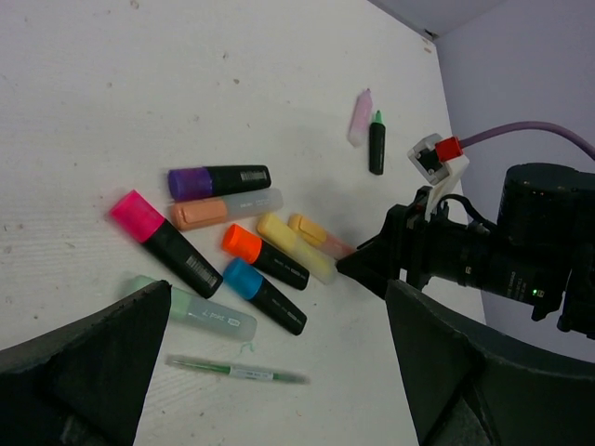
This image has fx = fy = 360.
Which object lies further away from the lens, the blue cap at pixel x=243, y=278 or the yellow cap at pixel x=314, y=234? yellow cap
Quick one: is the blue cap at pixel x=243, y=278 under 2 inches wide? Yes
